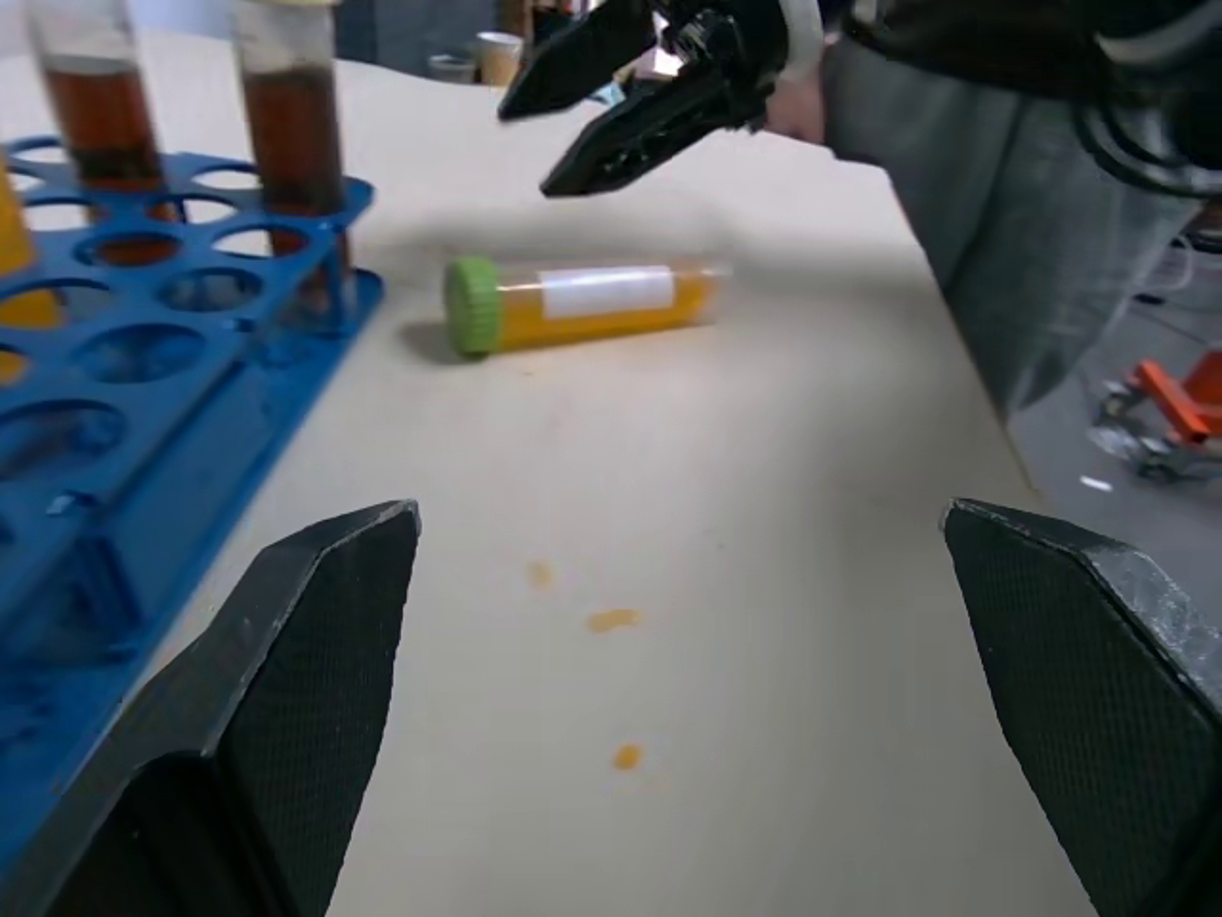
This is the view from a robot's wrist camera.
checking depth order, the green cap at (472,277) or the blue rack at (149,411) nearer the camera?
the blue rack

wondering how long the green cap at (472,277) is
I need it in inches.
My estimate is 1.4 inches.

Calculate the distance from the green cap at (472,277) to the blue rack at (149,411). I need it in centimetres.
approx 12.4 centimetres

